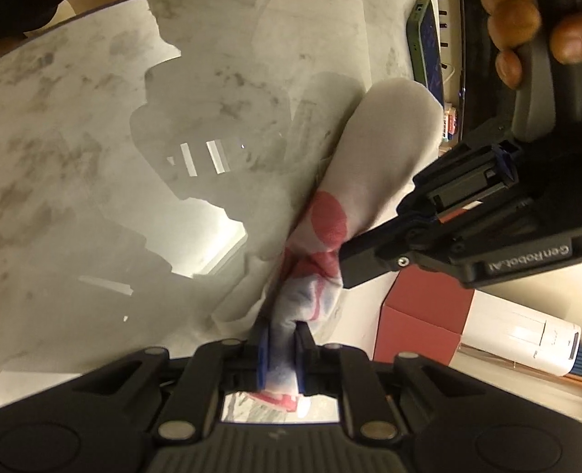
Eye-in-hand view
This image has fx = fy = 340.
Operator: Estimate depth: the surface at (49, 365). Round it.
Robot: 8 centimeters.
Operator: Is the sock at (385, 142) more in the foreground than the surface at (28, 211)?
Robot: No.
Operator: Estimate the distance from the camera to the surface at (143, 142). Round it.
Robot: 10 centimeters.
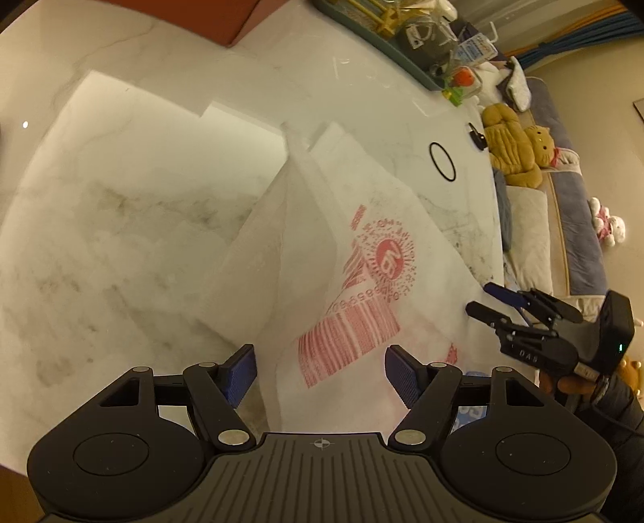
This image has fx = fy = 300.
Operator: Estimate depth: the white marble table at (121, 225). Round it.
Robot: 15 centimeters.
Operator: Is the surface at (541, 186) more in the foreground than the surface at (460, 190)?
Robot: No.
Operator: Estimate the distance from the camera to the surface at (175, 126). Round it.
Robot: 17 centimeters.
